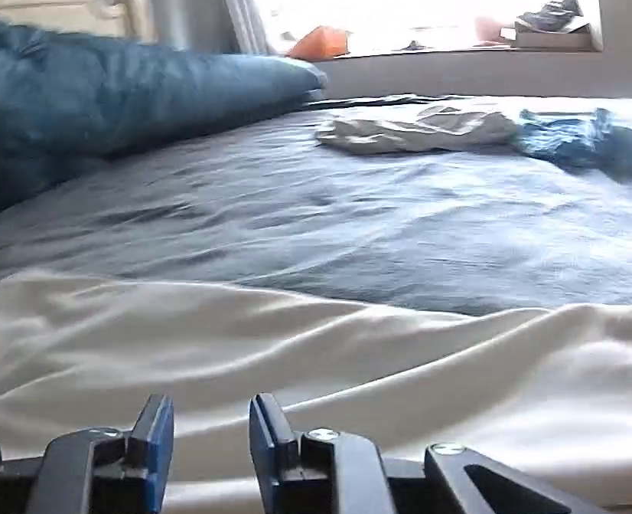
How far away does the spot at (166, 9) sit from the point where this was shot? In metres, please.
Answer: 2.2
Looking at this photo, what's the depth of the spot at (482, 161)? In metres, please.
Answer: 0.8
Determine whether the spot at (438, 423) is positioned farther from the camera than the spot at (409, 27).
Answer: No
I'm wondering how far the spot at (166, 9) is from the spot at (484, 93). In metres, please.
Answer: 1.4
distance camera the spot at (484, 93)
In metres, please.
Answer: 2.3
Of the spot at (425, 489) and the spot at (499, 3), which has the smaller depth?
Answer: spot at (425, 489)
